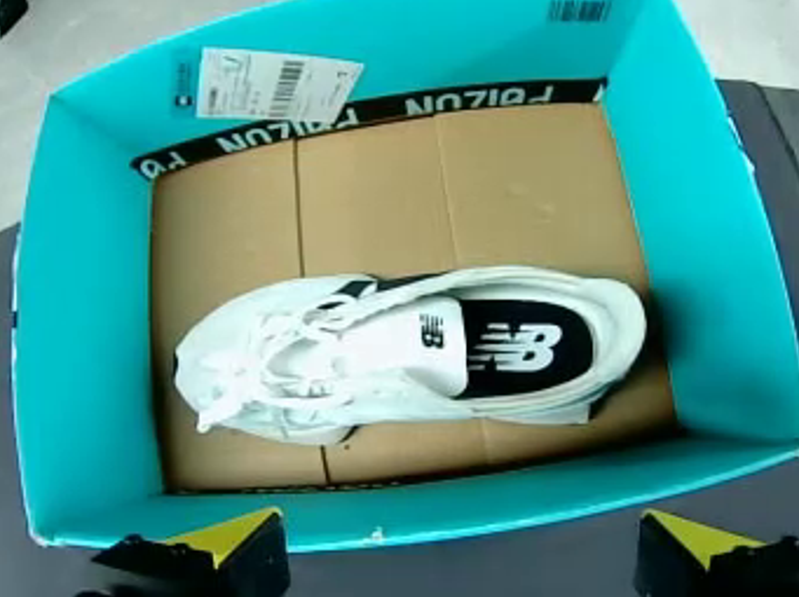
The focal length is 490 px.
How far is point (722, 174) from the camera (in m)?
0.223
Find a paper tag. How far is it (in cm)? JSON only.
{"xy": [244, 85], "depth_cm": 27.8}
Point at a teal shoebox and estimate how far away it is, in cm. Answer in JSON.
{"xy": [441, 43], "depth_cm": 27.8}
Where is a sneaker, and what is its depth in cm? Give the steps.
Pixel: (301, 359)
Endpoints: (404, 278), (414, 421)
Size in the image = √((414 - 404)² + (421 - 278)²) = 143 px
True size ≈ 7.4 cm
Distance from the camera = focal length · true size / size in the image = 490 · 7.4 / 143 = 25.4 cm
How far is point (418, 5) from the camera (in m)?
0.240
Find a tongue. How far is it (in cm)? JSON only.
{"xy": [415, 338], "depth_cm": 25.0}
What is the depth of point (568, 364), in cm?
29.2
